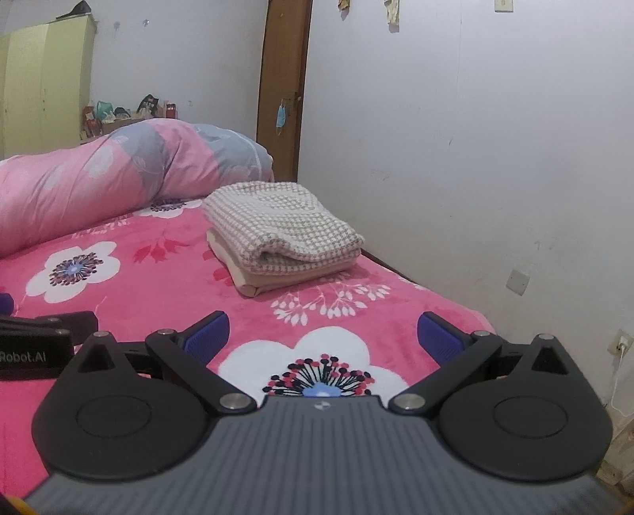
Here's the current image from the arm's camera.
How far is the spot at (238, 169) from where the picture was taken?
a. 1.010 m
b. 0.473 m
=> a.
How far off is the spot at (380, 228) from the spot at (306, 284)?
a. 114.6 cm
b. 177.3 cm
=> a.
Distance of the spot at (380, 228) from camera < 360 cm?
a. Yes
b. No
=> a.
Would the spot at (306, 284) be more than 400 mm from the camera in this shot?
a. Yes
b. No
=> a.
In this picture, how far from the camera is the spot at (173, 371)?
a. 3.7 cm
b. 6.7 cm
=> b.
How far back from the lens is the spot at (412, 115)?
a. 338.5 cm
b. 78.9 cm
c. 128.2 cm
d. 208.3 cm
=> c.
